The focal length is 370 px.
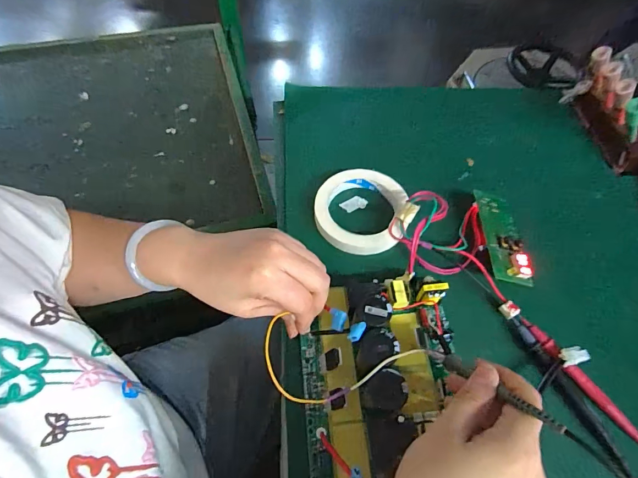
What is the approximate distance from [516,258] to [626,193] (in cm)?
21.5

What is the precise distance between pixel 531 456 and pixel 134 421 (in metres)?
0.26

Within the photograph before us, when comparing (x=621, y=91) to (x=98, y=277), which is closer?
(x=98, y=277)

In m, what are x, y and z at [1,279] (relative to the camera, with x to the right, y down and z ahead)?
(-0.203, 0.026, 0.238)

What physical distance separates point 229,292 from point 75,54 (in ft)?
2.48

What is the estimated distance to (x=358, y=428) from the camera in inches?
11.85

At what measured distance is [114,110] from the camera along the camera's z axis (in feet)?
2.22

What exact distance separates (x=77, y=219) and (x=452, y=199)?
1.341ft

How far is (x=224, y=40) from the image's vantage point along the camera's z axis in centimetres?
77.8

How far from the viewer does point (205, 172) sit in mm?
610

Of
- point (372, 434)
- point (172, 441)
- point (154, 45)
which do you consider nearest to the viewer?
point (372, 434)

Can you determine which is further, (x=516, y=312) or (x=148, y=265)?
(x=516, y=312)

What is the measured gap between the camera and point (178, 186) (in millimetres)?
592

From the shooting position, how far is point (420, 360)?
0.33 m

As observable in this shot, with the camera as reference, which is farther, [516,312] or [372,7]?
[372,7]

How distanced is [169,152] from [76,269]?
34.1 cm

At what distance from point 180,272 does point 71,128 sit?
0.53 meters

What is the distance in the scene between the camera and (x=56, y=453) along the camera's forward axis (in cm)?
22.6

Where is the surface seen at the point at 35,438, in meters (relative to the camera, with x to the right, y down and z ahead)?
(-0.171, 0.121, 0.221)

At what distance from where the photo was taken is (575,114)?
1.647 feet

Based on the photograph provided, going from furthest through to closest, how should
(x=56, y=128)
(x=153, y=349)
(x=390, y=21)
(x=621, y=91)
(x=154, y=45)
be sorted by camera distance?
1. (x=390, y=21)
2. (x=154, y=45)
3. (x=56, y=128)
4. (x=153, y=349)
5. (x=621, y=91)

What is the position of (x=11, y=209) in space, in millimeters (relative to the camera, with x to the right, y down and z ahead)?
(-229, -22, 279)

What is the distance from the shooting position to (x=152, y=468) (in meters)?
0.26
